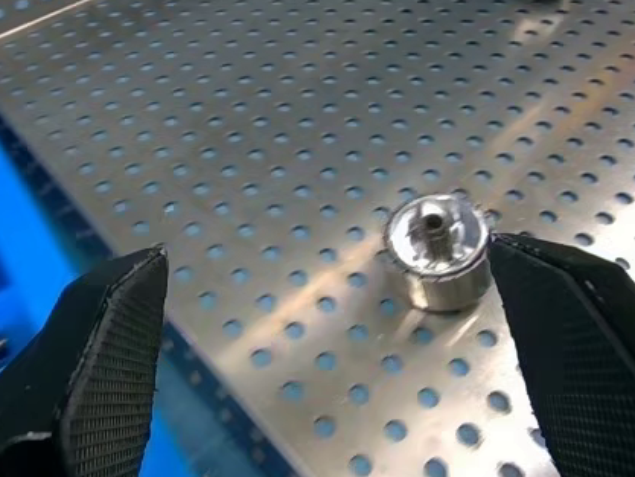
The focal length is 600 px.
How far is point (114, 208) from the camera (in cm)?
25.0
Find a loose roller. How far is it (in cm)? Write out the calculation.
Location: (439, 253)
Edges: (435, 195), (439, 313)
Span in the image = sqrt((439 - 435)^2 + (313 - 195)^2) = 118 px
Real span: about 4.1 cm
Distance from the camera = focal length * real span / span in the image = 600 * 4.1 / 118 = 20.8 cm
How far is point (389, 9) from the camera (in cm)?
34.8
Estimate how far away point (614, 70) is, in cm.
30.3
